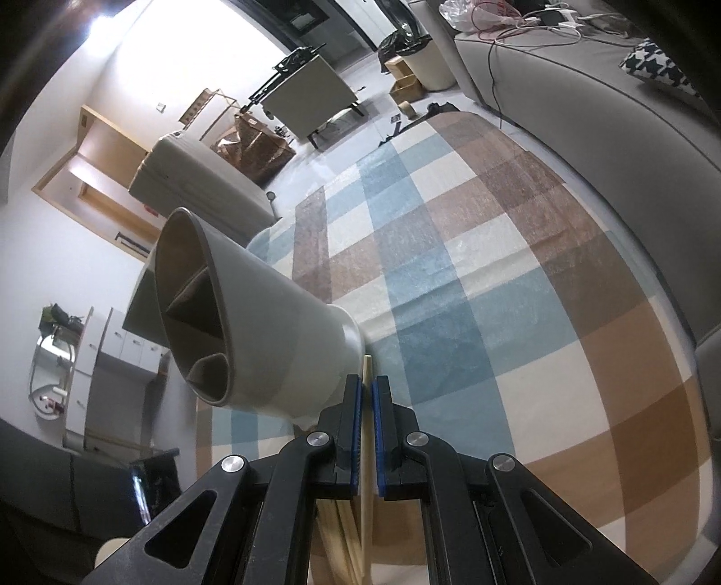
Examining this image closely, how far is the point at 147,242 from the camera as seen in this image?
293.5 cm

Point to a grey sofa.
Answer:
[609, 126]

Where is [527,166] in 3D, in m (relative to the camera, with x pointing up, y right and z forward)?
(0.143, 0.156, 0.211)

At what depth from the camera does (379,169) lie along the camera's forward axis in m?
0.34

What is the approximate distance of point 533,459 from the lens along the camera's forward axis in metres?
0.13

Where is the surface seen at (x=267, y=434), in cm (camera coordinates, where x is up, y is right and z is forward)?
(-13.3, -10.9, 26.8)

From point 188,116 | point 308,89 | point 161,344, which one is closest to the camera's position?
point 161,344

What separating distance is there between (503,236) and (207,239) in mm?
214

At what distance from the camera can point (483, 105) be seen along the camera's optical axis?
2.446 feet

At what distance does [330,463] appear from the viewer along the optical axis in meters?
0.07

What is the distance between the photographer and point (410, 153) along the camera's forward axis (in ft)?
1.06

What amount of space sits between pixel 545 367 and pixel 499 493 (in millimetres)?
126

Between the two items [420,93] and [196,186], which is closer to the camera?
[196,186]

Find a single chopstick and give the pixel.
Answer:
[366,432]

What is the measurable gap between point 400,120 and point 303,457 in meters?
1.39

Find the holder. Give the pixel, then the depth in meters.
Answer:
[253,315], 0.147 meters

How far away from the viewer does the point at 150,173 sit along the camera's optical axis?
743 mm

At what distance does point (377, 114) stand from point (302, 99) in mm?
435

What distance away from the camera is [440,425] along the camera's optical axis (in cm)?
17.7

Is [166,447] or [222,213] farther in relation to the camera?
[166,447]
